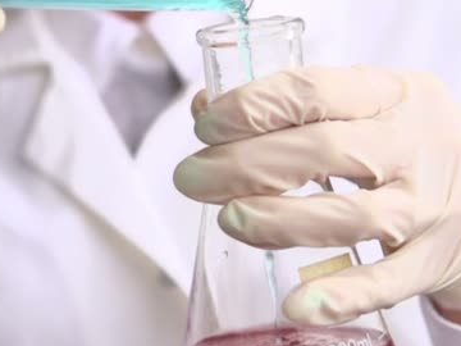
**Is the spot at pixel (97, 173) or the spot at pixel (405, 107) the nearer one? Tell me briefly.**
Pretty sure it's the spot at pixel (405, 107).

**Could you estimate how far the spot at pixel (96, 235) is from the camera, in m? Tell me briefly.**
The spot at pixel (96, 235) sits about 0.874m away.

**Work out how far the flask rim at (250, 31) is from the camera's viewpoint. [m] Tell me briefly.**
Estimated at 0.640m.

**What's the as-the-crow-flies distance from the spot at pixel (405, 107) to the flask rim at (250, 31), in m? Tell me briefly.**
Somewhere around 0.108m.

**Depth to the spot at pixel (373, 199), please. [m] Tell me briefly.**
Around 0.674m.

